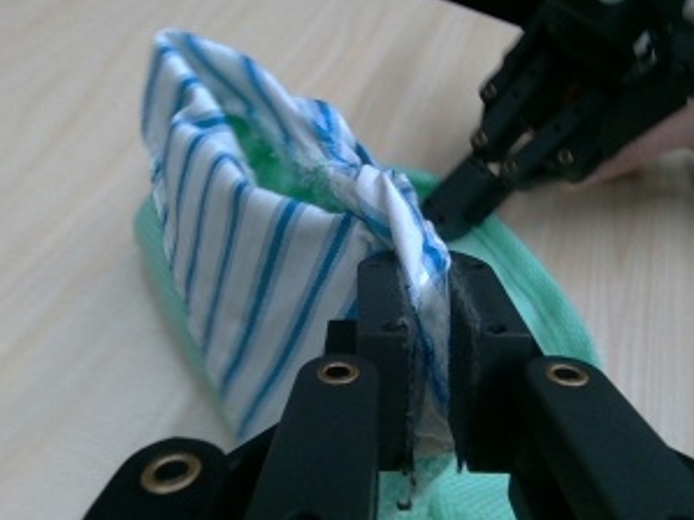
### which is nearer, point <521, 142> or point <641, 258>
point <521, 142>

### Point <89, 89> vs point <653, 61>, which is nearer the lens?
point <653, 61>

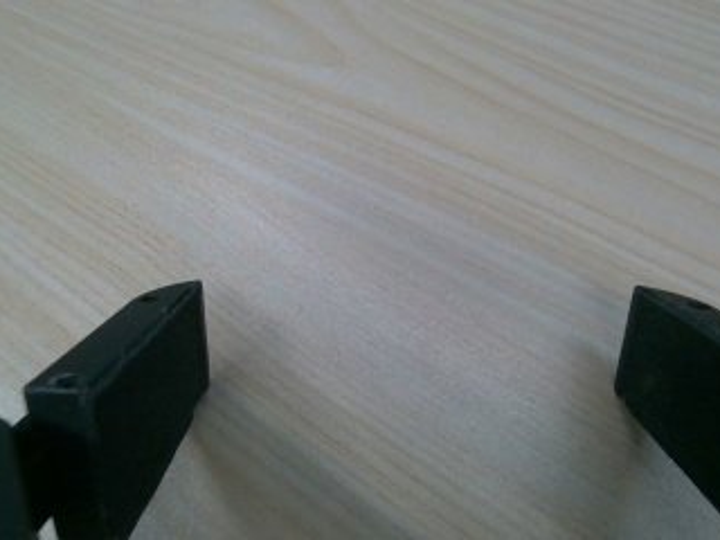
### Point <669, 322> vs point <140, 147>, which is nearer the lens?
point <669, 322>

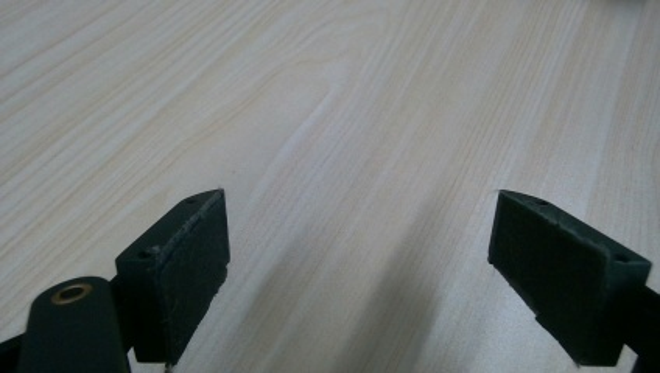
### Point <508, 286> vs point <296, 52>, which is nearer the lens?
point <508, 286>

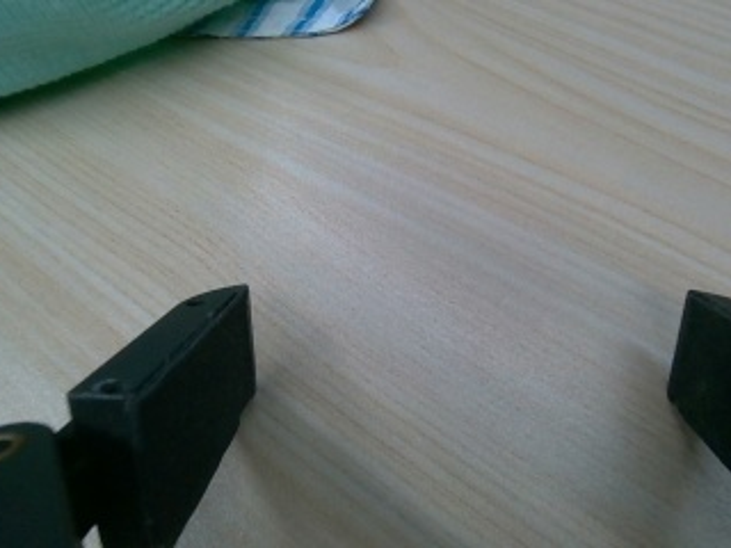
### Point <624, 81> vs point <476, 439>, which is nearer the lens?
point <476, 439>

